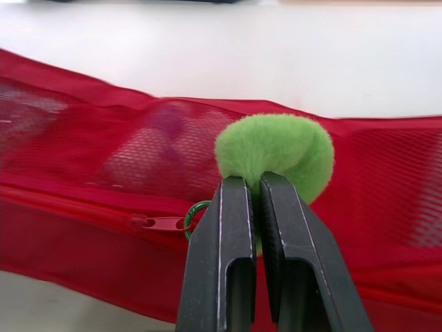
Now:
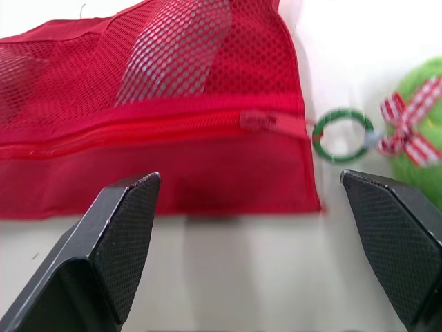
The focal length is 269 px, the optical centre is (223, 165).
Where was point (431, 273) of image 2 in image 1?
on the gripper
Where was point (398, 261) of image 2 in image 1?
on the gripper
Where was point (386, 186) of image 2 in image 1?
on the gripper
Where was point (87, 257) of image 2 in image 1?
on the gripper
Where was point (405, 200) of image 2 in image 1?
on the gripper
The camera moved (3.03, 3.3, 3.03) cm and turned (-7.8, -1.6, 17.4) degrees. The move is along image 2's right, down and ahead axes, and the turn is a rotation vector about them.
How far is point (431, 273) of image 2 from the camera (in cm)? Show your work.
In image 1: it moves with the camera, so can't triangulate
Estimated depth ≈ 6.0 cm
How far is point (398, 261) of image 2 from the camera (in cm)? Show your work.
In image 1: it moves with the camera, so can't triangulate
Estimated depth ≈ 6.8 cm
